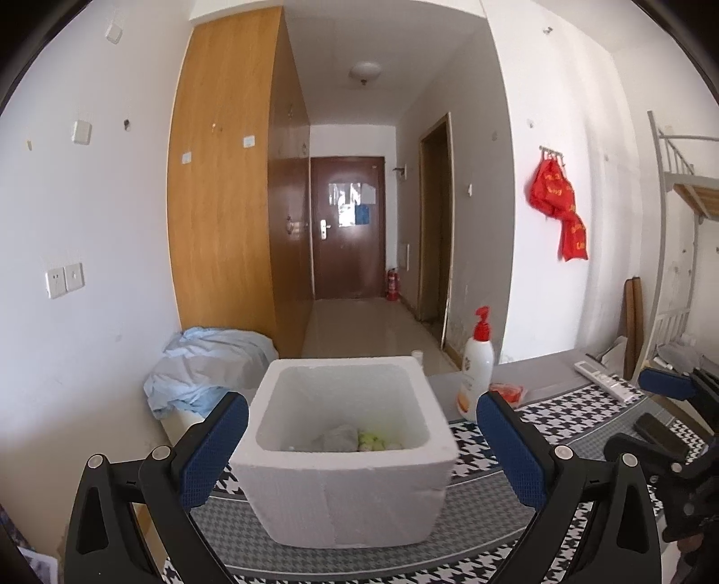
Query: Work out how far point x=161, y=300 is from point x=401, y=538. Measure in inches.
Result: 56.2in
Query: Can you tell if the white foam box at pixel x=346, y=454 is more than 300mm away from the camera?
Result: No
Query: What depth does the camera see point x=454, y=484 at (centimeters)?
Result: 30.6cm
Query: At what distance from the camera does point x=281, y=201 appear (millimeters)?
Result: 1582mm
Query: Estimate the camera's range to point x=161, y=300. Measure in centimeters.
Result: 113.1cm
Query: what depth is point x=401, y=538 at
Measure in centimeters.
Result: 21.6cm
